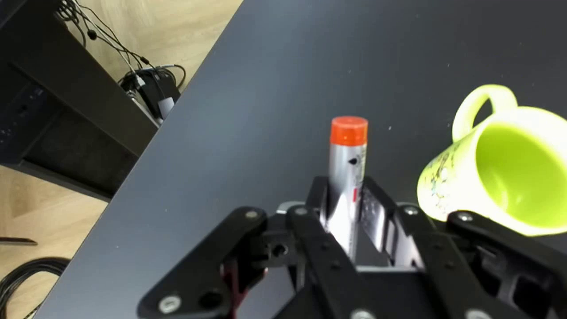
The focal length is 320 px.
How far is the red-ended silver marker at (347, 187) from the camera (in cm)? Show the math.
Actual span ≈ 1.5 cm
Endpoints: (329, 186), (361, 189)
Span in the image = √((361 − 329)² + (189 − 186)²) = 32 px
Depth = focal length × actual span / span in the image = 320 × 1.5 / 32 = 15.0 cm
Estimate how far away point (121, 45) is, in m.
1.167
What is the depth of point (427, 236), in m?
0.103
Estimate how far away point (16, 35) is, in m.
0.375
